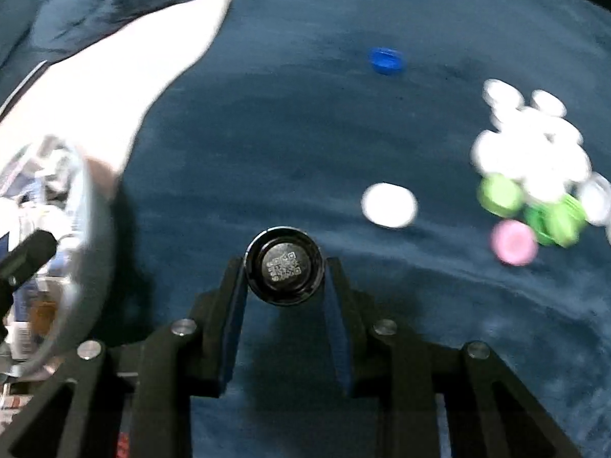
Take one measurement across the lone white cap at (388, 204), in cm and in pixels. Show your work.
Real span ~ 2.9 cm
Edge pixels: (383, 227), (394, 184)
Span in the image = sqrt((394 - 383)**2 + (227 - 184)**2) = 44 px
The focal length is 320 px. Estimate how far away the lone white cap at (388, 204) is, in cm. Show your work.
Depth = focal length * real span / span in the image = 320 * 2.9 / 44 = 21.1 cm
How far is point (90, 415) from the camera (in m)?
0.046
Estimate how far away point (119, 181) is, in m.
0.301
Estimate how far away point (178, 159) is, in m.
0.288
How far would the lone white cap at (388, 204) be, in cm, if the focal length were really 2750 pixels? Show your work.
Depth = focal length * real span / span in the image = 2750 * 2.9 / 44 = 181.2 cm
